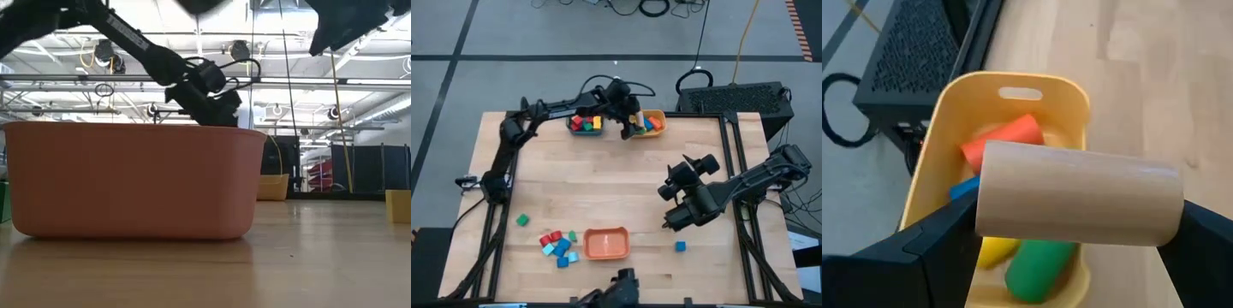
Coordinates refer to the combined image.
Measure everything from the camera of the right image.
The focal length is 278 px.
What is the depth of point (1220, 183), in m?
0.222
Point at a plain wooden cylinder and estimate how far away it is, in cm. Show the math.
Location: (1077, 197)
Edges: (979, 188), (1182, 204)
Size in the image = sqrt((1182 - 979)**2 + (204 - 188)**2) = 204 px
True size ~ 6.2 cm
Distance = focal length * true size / size in the image = 278 * 6.2 / 204 = 8.4 cm
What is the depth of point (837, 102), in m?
1.152
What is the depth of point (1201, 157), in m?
0.232
